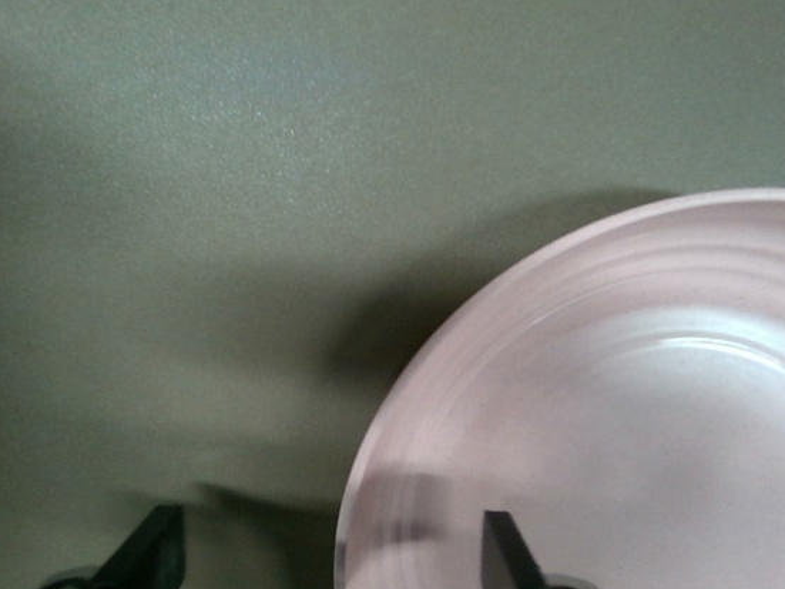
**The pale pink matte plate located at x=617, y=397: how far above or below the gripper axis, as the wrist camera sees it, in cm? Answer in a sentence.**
The gripper-frame vertical offset from the gripper line to the pale pink matte plate comes out to 4.5 cm up.

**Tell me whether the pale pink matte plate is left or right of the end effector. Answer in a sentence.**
To bring the tool in line with the pale pink matte plate, nudge it right.

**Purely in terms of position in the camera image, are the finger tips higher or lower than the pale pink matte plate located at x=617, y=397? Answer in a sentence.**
The finger tips are lower in the camera image.

